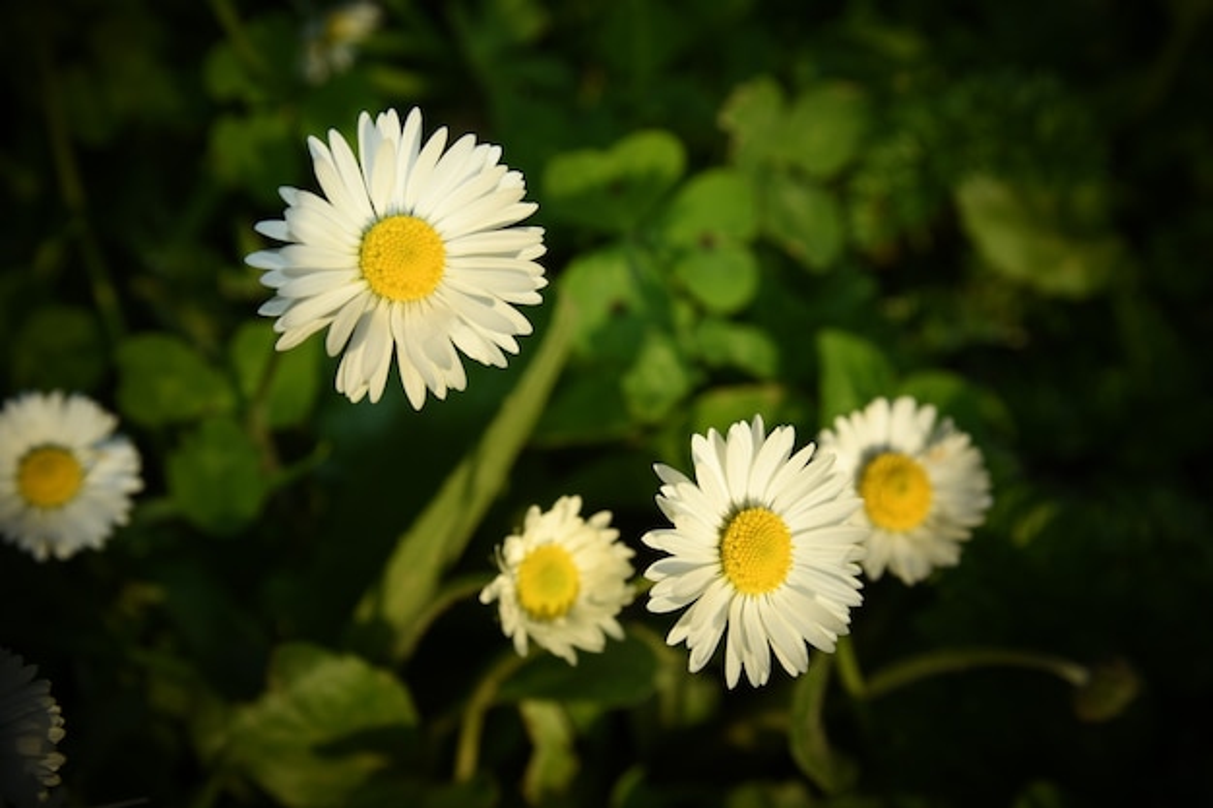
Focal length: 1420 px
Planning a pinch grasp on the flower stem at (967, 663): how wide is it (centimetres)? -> About 0.2 centimetres
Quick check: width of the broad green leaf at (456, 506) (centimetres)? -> About 0.5 centimetres
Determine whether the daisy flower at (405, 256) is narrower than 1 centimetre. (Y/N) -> N
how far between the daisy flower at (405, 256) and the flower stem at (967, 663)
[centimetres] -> About 6.7 centimetres
